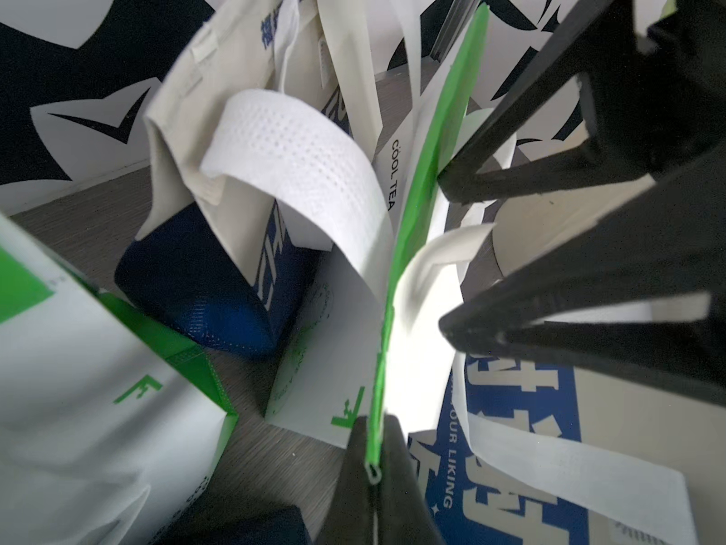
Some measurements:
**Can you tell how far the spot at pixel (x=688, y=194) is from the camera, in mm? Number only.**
46

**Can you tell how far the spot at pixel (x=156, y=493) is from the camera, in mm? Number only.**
166

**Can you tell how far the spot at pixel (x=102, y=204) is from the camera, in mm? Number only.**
319

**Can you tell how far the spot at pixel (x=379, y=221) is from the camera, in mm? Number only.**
97

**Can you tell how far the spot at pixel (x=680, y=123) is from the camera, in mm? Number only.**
95

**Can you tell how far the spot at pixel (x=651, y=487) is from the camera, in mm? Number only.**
127

